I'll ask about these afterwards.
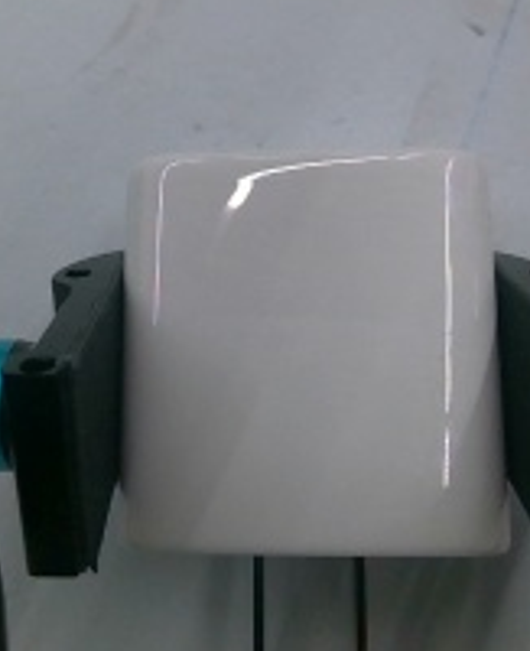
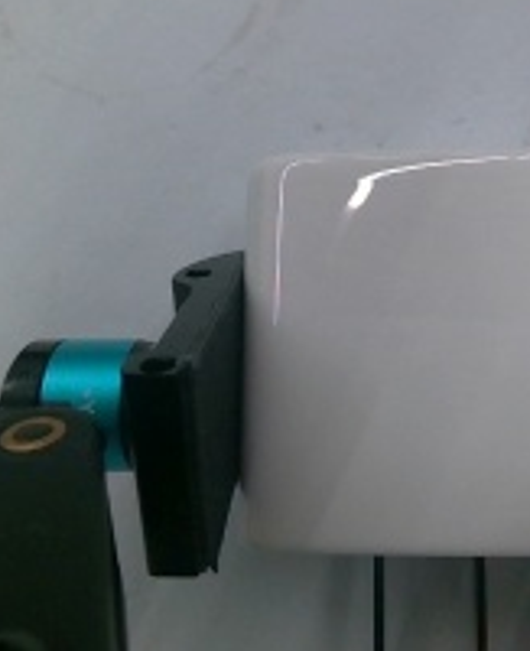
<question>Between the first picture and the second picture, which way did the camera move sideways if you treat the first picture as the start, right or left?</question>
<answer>left</answer>
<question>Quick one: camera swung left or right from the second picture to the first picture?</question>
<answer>right</answer>
